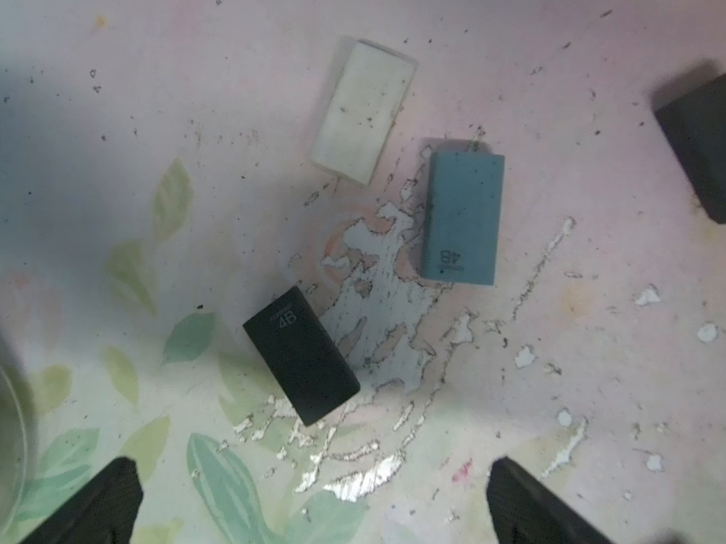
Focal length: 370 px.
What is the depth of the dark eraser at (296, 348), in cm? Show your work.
Actual size ≈ 4.3 cm
Opposite edges: (268, 305), (335, 408)
Size in pixels = √((335 - 268)² + (408 - 305)²) = 123 px
Distance = focal length · actual size / size in pixels = 370 · 4.3 / 123 = 12.9 cm
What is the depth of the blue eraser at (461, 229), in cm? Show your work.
Actual size ≈ 4.3 cm
Opposite edges: (457, 281), (469, 152)
Size in pixels = √((469 - 457)² + (281 - 152)²) = 130 px
Distance = focal length · actual size / size in pixels = 370 · 4.3 / 130 = 12.2 cm
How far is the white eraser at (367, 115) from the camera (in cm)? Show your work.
Actual size ≈ 2.4 cm
Opposite edges: (330, 100), (391, 125)
Size in pixels = √((391 - 330)² + (125 - 100)²) = 66 px
Distance = focal length · actual size / size in pixels = 370 · 2.4 / 66 = 13.5 cm
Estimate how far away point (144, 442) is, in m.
0.152
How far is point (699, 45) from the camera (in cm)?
13.2
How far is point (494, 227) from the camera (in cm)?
13.0
